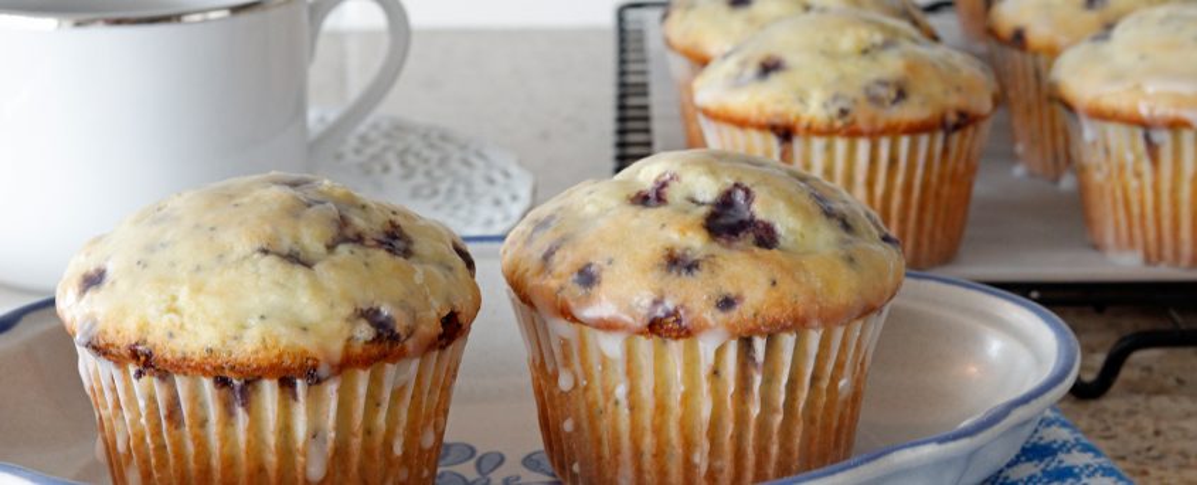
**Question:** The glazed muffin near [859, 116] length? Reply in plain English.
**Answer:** close to 2.6 inches

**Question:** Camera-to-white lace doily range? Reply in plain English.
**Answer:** 26.2 inches or so.

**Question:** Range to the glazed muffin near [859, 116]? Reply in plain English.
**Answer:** I'd estimate 23.7 inches.

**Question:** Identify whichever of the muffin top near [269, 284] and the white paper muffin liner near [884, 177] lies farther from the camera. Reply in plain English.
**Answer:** The more distant is the white paper muffin liner.

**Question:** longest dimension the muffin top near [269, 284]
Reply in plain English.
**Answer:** My estimate is 3.0 inches.

